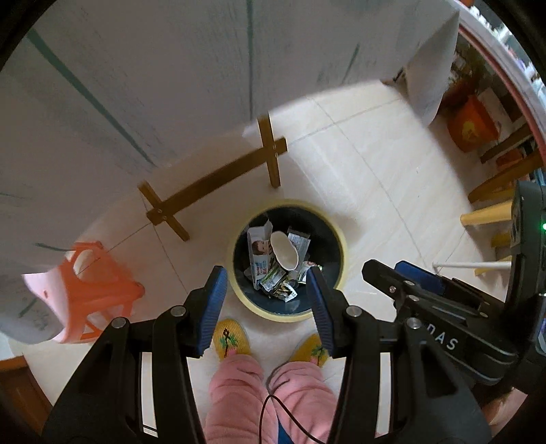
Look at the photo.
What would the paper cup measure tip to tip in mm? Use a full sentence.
In the real world, the longest dimension of the paper cup is about 105 millimetres.

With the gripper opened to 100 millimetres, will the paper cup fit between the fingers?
yes

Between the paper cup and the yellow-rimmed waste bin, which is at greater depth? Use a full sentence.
When the paper cup and the yellow-rimmed waste bin are compared by camera distance, the farther is the paper cup.

